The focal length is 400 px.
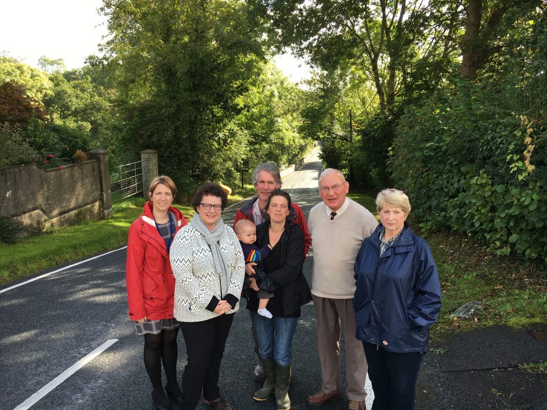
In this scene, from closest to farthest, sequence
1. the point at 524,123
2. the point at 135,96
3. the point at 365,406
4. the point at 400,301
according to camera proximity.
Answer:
the point at 400,301
the point at 365,406
the point at 524,123
the point at 135,96

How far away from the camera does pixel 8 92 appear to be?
56.5 feet

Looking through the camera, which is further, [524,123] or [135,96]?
[135,96]

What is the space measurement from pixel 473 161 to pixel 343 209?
547cm

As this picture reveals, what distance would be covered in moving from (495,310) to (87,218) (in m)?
12.4

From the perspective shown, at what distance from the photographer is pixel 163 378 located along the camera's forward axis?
4133 mm

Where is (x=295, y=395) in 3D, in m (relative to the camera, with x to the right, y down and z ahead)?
(0.20, 1.80, 3.81)

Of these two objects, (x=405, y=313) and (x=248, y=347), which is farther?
(x=248, y=347)

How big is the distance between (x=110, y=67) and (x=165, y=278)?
2458 centimetres

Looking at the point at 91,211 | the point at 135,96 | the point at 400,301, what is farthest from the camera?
the point at 135,96

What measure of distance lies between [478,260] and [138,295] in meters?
6.10

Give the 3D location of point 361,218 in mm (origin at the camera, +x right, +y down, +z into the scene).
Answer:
(766, 114, 3514)

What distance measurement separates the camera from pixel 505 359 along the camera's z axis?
161 inches

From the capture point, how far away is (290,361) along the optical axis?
11.8 feet

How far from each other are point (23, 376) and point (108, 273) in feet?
13.4

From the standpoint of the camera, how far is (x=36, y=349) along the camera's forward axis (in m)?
4.72

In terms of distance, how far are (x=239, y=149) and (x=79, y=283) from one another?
60.2 ft

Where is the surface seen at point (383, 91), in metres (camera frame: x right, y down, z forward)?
(7.28, -7.52, 26.58)

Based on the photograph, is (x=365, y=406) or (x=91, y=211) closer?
(x=365, y=406)

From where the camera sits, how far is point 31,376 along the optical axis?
4.11 meters

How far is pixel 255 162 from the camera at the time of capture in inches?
1359

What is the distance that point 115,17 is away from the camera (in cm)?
2294

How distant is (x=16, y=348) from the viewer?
4734 millimetres
